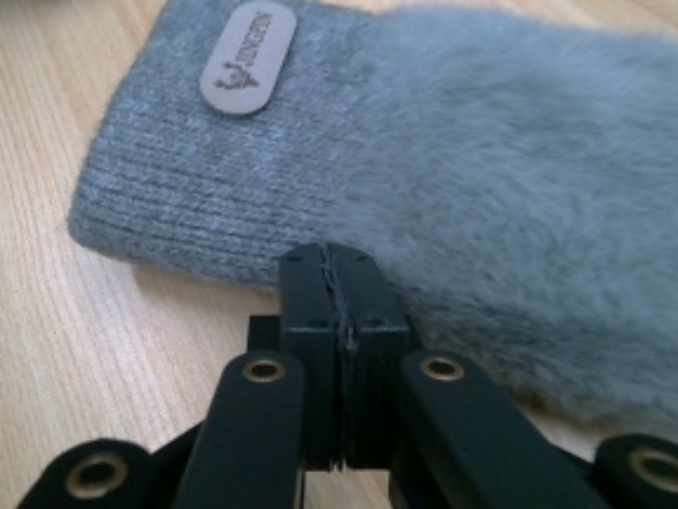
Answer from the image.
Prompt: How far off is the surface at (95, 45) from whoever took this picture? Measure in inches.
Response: Approximately 6.4 in.

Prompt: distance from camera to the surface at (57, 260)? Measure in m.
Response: Approximately 0.132 m.

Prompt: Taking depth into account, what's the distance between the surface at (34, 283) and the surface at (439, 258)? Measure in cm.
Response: Approximately 10.5 cm.

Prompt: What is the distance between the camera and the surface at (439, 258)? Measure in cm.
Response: Approximately 11.1 cm.

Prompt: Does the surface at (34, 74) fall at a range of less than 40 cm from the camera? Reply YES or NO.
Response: YES.

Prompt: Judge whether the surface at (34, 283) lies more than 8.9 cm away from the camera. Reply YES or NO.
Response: YES.

